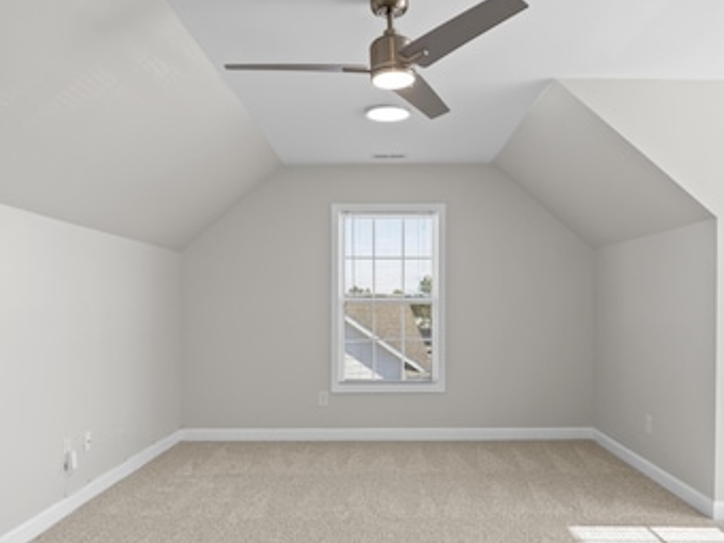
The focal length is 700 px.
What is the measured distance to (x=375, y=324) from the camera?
633cm

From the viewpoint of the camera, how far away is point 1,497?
10.8ft

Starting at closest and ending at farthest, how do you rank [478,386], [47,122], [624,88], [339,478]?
[47,122] → [624,88] → [339,478] → [478,386]

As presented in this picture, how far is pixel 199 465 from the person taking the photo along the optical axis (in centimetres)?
516

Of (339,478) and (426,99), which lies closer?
(426,99)

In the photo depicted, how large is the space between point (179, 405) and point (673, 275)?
13.6 ft

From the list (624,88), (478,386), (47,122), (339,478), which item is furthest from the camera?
(478,386)

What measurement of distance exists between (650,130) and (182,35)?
2.50 m

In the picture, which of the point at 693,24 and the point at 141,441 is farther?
the point at 141,441

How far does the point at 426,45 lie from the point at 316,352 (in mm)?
3910

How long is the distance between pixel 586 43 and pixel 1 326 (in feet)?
10.1

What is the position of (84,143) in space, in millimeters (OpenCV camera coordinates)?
(-1339, -608, 3500)

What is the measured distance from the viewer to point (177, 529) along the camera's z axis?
3.67 m

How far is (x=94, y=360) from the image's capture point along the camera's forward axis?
14.5ft

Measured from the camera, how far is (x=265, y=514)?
3.93 m

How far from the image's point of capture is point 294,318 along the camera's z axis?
20.2ft

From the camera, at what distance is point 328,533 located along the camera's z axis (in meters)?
3.56

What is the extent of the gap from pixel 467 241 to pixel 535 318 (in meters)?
0.91

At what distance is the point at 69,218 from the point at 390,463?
9.10 feet

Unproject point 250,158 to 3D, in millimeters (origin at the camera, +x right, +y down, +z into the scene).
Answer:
(-841, -845, 5428)

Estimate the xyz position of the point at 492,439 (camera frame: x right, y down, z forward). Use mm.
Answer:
(1159, 1489, 5995)

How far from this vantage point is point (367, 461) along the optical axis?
521cm

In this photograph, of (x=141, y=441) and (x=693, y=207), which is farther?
(x=141, y=441)
